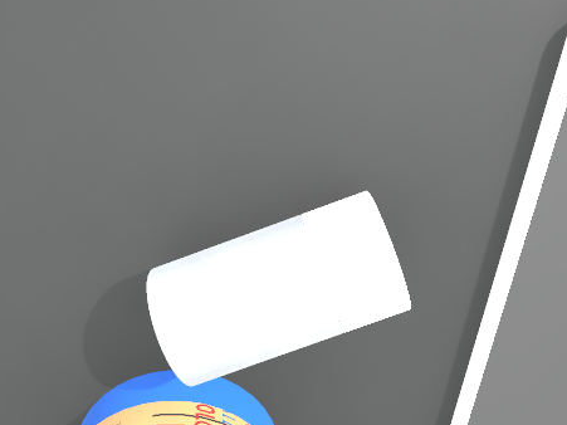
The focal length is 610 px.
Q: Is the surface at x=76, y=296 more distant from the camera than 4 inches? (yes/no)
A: yes
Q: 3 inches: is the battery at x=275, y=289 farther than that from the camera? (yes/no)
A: yes
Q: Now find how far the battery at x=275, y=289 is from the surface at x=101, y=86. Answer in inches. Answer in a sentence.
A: Going straight from the surface at x=101, y=86 to the battery at x=275, y=289 covers 2.7 inches.
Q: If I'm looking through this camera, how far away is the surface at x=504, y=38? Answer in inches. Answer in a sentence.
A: From the viewpoint of this photo, the surface at x=504, y=38 is 6.3 inches away.
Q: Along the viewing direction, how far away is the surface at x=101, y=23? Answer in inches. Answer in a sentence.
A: Along the camera's viewing axis, the surface at x=101, y=23 is 6.0 inches out.
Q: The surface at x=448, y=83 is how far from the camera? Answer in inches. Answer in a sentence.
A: The surface at x=448, y=83 is at a depth of 6.4 inches.
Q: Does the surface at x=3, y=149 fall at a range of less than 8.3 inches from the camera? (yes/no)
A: yes
